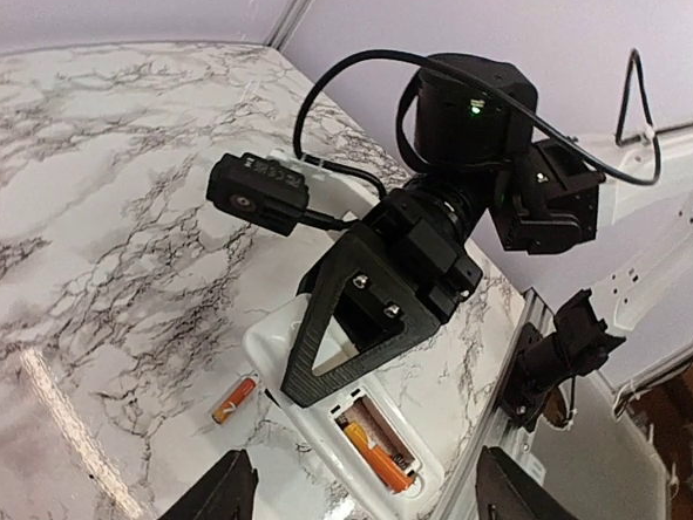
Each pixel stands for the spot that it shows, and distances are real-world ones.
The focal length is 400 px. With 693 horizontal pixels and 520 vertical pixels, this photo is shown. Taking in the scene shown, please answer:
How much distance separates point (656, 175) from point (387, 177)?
17.21 inches

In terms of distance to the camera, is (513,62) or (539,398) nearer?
(539,398)

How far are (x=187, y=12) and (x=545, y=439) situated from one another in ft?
2.790

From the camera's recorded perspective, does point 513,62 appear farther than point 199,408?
Yes

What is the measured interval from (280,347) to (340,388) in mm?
34

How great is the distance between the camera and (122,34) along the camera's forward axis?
0.485 metres

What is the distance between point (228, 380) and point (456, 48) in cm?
61.7

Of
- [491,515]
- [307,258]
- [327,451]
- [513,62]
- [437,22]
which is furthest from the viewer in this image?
[437,22]

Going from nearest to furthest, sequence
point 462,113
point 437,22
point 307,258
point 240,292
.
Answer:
1. point 462,113
2. point 240,292
3. point 307,258
4. point 437,22

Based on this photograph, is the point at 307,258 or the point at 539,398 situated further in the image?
the point at 539,398

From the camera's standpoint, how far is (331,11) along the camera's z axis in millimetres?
695

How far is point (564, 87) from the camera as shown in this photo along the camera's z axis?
1.713ft

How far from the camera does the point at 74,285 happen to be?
0.256m

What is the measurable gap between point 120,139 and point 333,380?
35.7cm

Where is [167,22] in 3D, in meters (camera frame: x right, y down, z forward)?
(-0.301, -0.394, 0.532)

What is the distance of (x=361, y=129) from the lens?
2.260ft

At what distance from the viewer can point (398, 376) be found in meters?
0.379

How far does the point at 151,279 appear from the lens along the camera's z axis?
0.982ft

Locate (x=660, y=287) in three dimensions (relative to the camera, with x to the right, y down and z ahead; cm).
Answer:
(33.6, 2.8, 33.0)

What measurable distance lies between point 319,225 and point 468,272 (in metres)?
0.085

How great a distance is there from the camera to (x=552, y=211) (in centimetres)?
23.4

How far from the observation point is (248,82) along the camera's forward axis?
583 millimetres

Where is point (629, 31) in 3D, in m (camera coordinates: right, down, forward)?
(0.430, -0.356, 0.429)
